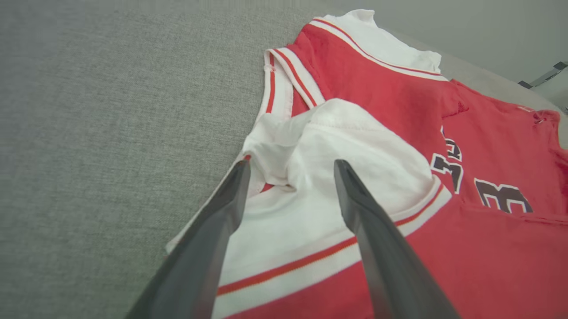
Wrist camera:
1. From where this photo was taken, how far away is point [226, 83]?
156mm.
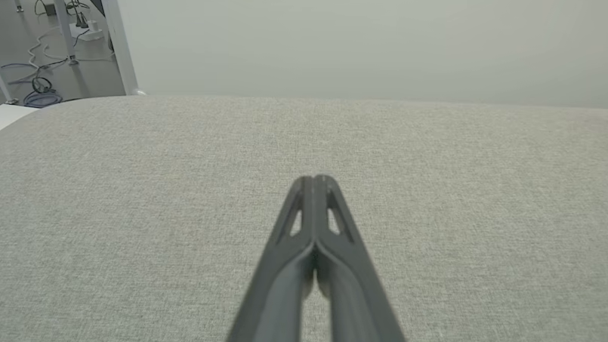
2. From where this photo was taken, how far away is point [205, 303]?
224mm.
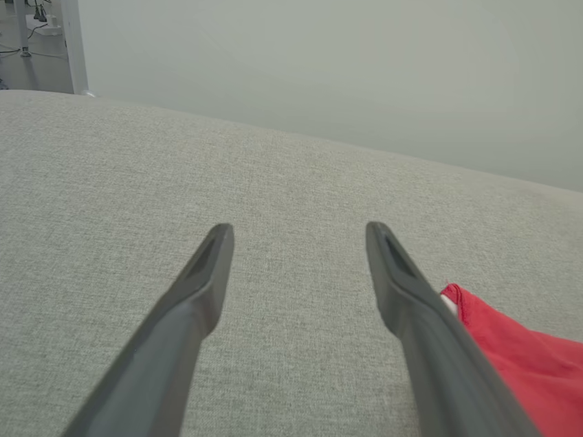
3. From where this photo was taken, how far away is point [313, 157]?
368mm.
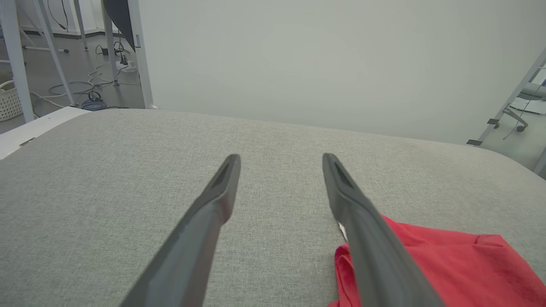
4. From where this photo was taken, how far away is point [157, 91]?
675mm.
